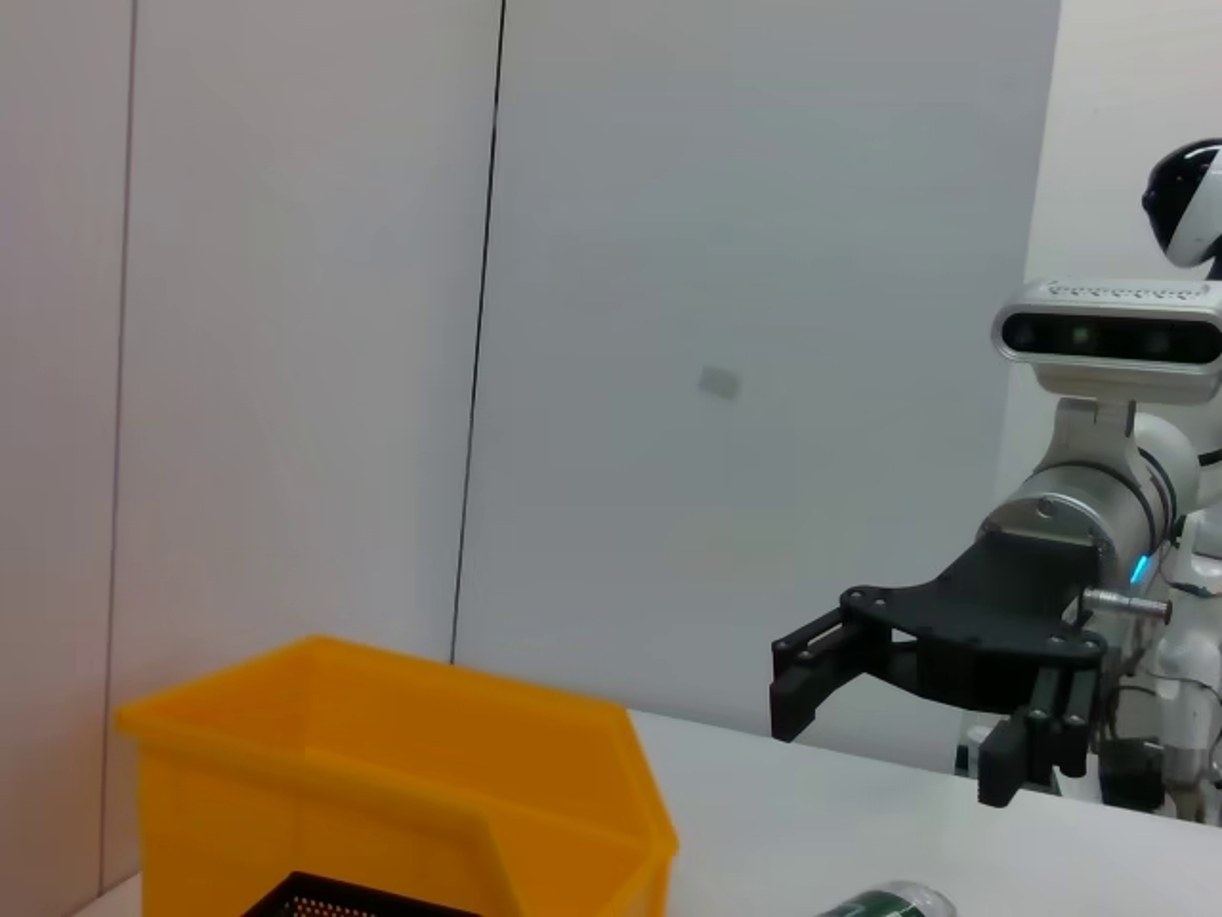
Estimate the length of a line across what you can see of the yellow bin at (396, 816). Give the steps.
Physical span ≈ 22.6 cm
Opposite edges: (140, 777), (650, 777)
Span in pixels = 650 - 140 = 510 px
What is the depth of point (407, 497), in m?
0.83
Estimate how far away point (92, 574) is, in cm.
53.8
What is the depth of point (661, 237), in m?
0.87
